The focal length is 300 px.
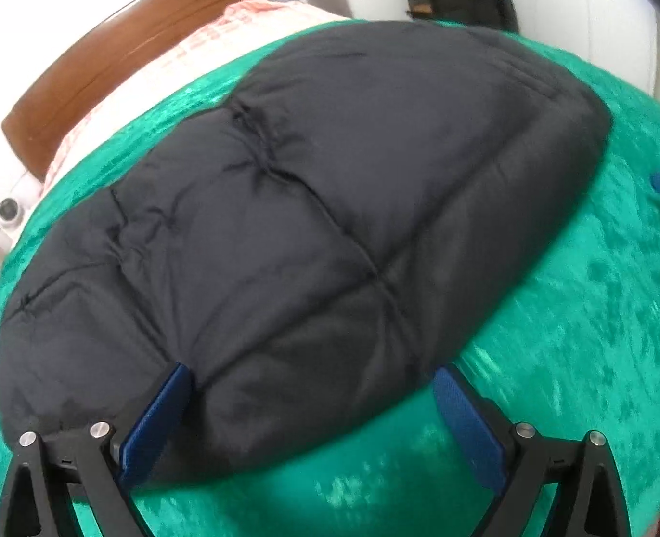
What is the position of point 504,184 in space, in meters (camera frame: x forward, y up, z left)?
(0.121, 0.040, -0.084)

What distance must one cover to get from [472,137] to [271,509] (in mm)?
202

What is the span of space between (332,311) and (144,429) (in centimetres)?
8.1

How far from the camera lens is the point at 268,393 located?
0.105 m

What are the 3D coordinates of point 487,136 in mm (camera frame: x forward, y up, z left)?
(122, 66, -79)

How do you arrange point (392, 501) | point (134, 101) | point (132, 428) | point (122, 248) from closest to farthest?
point (132, 428), point (392, 501), point (122, 248), point (134, 101)

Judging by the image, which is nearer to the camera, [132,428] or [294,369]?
[132,428]

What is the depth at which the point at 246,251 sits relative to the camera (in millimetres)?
128

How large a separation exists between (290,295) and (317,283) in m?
0.012

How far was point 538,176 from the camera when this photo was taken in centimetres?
12.1

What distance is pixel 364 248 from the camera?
12.5cm

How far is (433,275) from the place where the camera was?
116 mm

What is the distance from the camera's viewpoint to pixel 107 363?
105 millimetres

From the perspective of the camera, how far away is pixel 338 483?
10.8 cm

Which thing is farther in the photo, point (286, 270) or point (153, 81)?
point (153, 81)

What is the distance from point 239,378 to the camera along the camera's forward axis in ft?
0.350

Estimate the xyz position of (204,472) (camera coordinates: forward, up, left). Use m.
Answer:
(0.099, -0.089, 0.054)

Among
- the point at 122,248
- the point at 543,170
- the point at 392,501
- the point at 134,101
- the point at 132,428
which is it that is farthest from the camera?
the point at 134,101

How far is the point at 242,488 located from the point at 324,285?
109 millimetres

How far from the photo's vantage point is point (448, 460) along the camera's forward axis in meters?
0.102

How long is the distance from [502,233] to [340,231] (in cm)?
7.5

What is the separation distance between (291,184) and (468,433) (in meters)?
0.129
